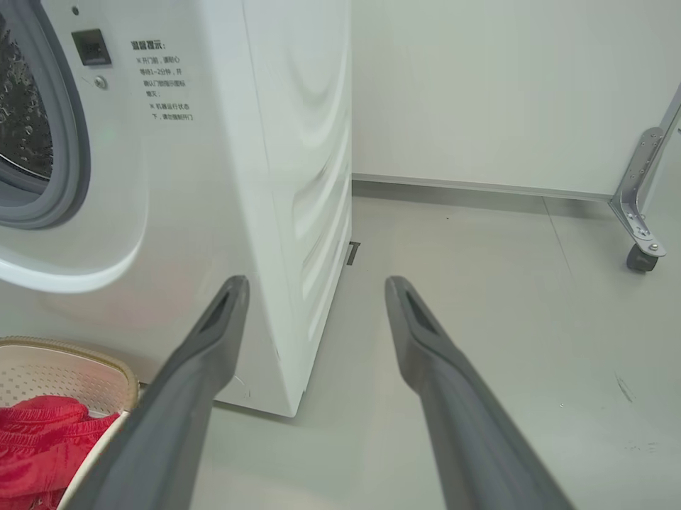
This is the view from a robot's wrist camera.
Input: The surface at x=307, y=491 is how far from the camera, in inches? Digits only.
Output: 15.9
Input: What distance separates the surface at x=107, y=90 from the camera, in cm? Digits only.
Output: 22.7
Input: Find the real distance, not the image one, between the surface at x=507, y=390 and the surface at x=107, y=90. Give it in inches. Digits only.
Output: 23.1
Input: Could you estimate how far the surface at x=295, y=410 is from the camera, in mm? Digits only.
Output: 456
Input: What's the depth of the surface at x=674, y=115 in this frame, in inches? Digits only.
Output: 27.6
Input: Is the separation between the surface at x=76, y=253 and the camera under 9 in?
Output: No.
